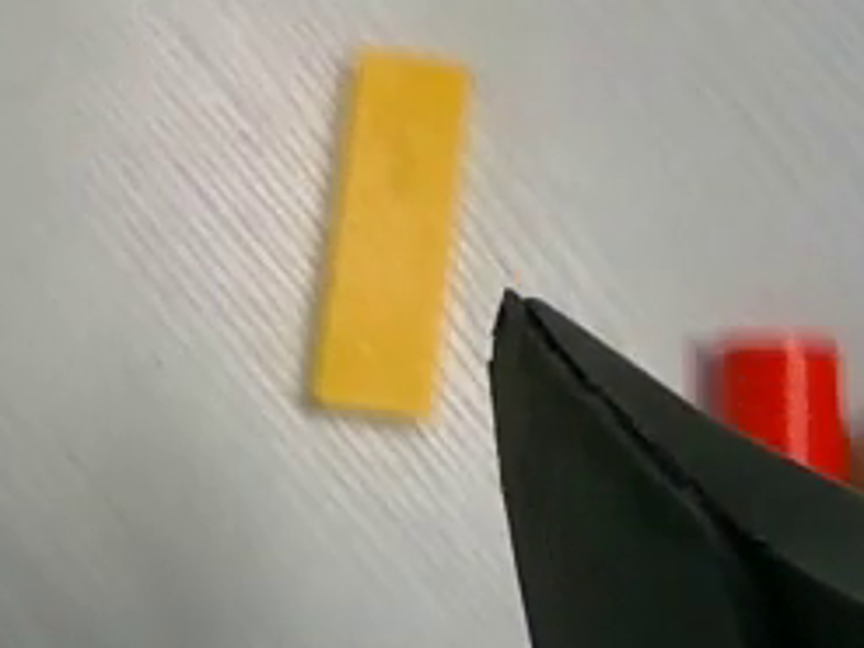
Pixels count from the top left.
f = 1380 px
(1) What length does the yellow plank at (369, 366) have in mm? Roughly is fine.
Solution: 74 millimetres
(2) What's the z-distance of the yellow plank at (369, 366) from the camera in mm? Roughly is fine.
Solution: 278 millimetres
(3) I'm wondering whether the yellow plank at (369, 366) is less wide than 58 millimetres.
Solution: yes
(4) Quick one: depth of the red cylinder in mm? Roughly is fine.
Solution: 273 millimetres
